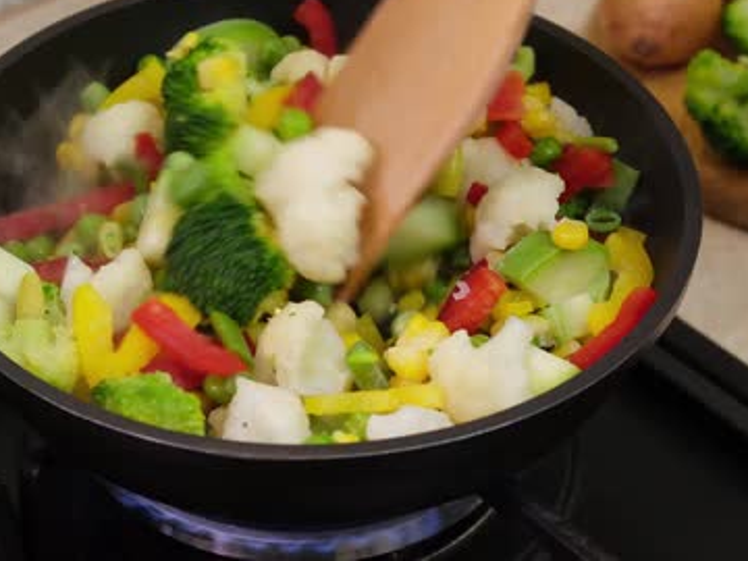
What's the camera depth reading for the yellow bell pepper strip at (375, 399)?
27.2 inches
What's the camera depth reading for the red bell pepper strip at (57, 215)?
30.7 inches
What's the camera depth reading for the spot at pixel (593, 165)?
30.1 inches
